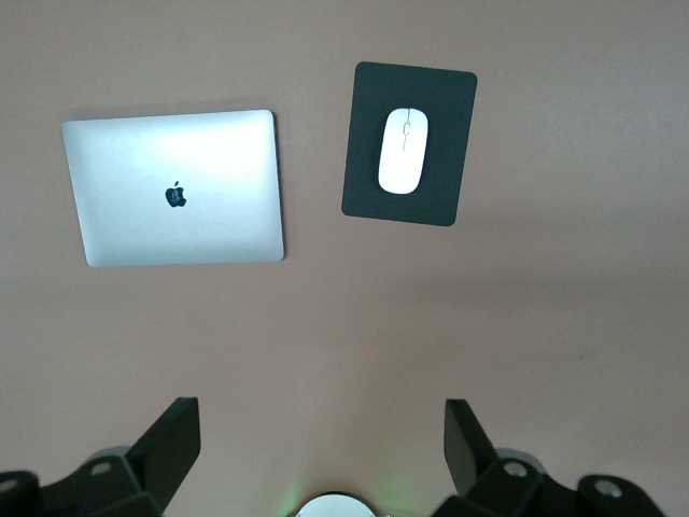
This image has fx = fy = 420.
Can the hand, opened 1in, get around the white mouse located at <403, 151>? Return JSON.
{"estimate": false}
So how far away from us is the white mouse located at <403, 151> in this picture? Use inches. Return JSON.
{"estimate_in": 22.0}
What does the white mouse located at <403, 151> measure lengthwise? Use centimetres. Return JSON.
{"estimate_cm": 11.2}
